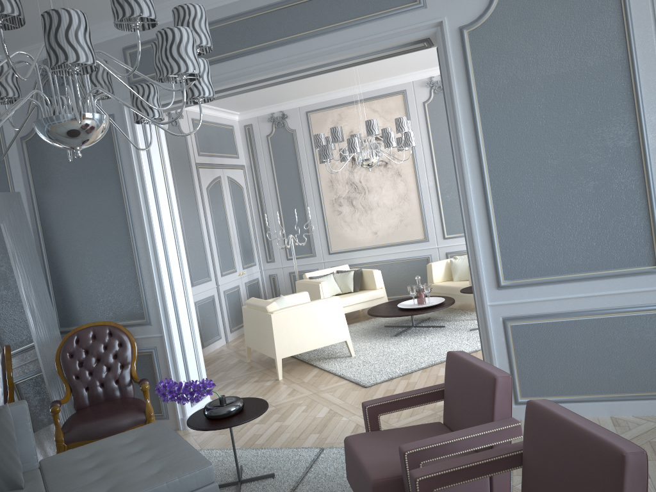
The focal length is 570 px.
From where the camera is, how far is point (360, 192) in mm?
7077

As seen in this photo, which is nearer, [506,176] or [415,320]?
[506,176]

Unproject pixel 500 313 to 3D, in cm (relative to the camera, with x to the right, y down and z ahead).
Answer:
(96, 43, 314)

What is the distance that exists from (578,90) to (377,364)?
264 centimetres

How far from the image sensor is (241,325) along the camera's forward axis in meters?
6.85

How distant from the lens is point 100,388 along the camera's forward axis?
3666 millimetres

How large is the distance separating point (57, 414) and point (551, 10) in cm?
351

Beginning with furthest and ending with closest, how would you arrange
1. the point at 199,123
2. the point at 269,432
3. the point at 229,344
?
1. the point at 229,344
2. the point at 269,432
3. the point at 199,123

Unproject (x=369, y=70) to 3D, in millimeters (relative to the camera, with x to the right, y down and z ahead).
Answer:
(457, -1808, 6190)

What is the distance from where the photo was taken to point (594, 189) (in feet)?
9.63

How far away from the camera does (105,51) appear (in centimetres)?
378

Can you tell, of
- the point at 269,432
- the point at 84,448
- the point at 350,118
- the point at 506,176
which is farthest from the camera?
the point at 350,118

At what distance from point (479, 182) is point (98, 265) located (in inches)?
103

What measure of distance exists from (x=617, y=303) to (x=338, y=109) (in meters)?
4.74

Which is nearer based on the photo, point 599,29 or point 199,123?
point 199,123

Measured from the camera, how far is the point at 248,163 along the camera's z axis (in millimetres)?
7518

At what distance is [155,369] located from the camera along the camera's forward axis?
3879 millimetres

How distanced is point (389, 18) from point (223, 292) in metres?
4.17

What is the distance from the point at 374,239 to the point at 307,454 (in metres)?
4.17

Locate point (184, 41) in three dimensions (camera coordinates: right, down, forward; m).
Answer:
(-0.42, -0.57, 1.67)

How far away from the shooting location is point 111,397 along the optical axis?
3676mm

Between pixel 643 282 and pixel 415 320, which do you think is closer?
pixel 643 282

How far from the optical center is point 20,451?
2584mm
